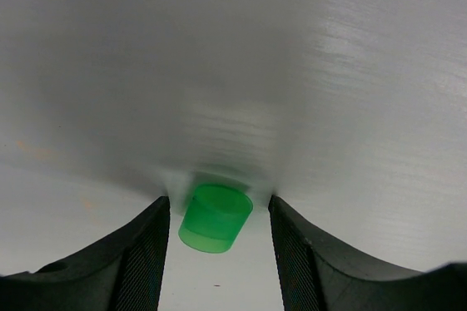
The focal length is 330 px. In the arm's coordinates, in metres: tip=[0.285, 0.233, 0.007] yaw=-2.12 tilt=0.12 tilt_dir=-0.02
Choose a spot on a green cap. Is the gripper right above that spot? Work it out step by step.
Green cap: at (218, 211)
Where the gripper would land: (218, 202)
Offset right in the image ≈ 0.000 m
Offset up in the image ≈ 0.009 m (measured in the arm's xy plane; from this camera angle, the point appears below the landing spot)
Image right, in the arm's axes = (cos(yaw), sin(yaw)) = (cos(-2.12), sin(-2.12)) = (-0.522, -0.853)
Image up, in the arm's axes = (-sin(yaw), cos(yaw)) = (0.853, -0.522)
Move = offset right × image right + offset up × image up = 0.000 × (-0.522, -0.853) + 0.009 × (0.853, -0.522) = (0.008, -0.005) m
Goal = tip + move = (0.285, 0.233) + (0.008, -0.005) = (0.293, 0.228) m
Distance to move = √(0.008² + (-0.005)²) = 0.009 m
Lined up (within 0.02 m)? 0.009 < 0.02, so yes
